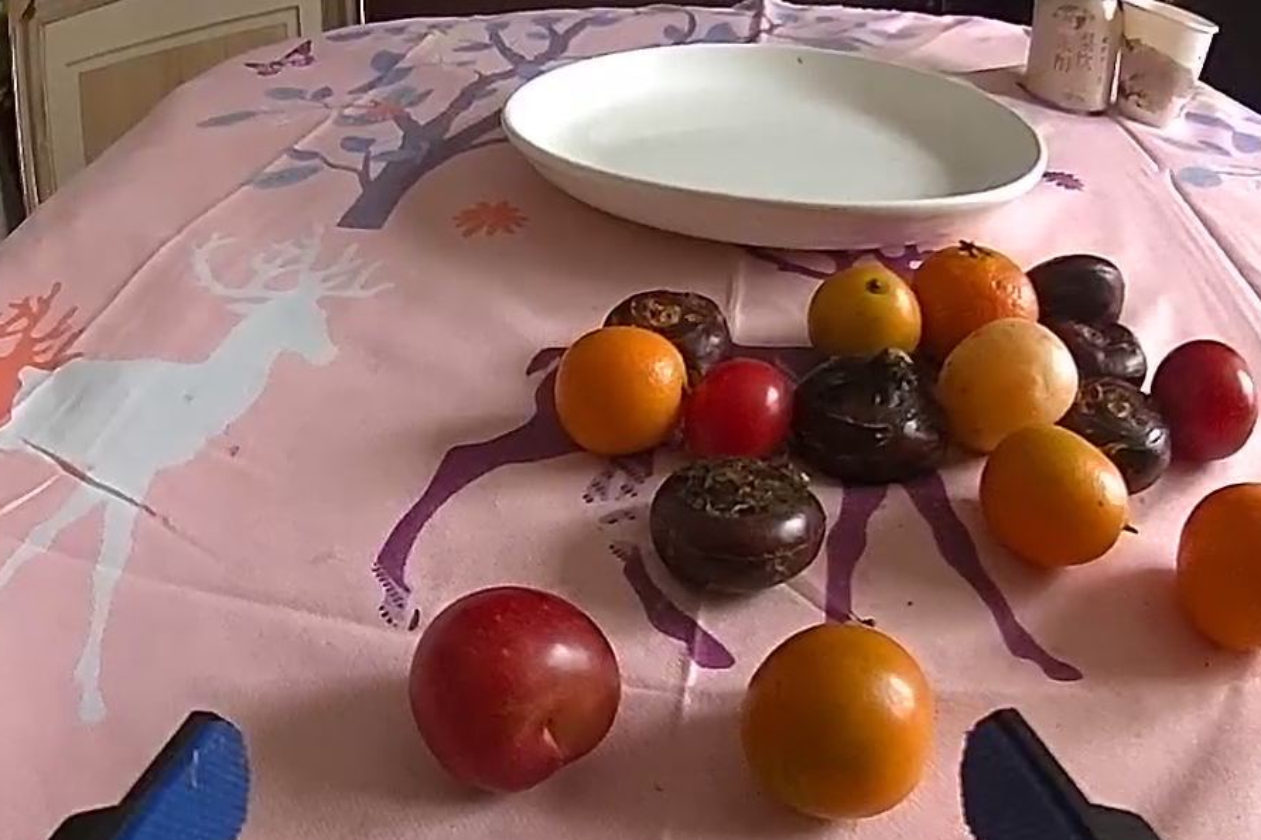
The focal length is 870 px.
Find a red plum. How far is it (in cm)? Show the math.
Pixel: (513, 687)
Edge pixels: (420, 737), (601, 630)
Size in the image = sqrt((601 - 420)^2 + (737 - 630)^2) = 210 px
Actual size: about 4.0 cm
Distance = focal length * actual size / size in the image = 870 * 4.0 / 210 = 16.6 cm
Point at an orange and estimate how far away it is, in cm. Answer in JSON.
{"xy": [839, 719], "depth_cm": 14.7}
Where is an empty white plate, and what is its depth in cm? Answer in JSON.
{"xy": [772, 143], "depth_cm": 41.3}
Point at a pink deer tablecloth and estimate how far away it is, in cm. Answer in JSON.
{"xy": [122, 624], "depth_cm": 20.5}
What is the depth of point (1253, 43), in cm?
100.0
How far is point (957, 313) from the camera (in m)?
0.259
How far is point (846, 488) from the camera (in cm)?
23.3
